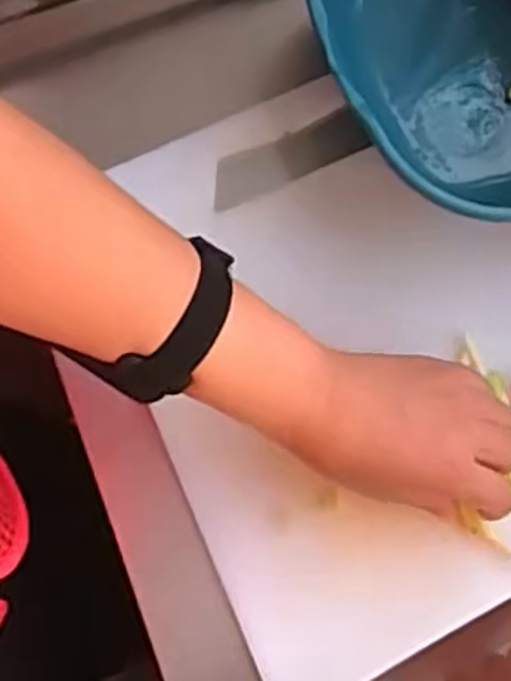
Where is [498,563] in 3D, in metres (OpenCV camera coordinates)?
(0.142, 0.128, 0.520)

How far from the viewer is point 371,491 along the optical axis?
48.2cm

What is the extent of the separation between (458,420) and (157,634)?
0.729ft

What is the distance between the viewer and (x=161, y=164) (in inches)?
22.15

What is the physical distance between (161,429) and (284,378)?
160mm

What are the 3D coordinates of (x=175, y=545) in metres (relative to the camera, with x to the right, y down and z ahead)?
(-0.048, 0.124, 0.564)

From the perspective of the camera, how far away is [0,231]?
34.5cm

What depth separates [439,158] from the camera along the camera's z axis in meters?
0.552

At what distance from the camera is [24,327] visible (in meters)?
0.387

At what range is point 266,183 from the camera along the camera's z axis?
22.10 inches

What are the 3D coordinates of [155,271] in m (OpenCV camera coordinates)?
(-0.043, -0.031, 0.387)

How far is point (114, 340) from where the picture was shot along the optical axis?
395 millimetres

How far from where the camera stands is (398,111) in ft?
1.806

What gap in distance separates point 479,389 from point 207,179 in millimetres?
215

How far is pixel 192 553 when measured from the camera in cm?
56.6
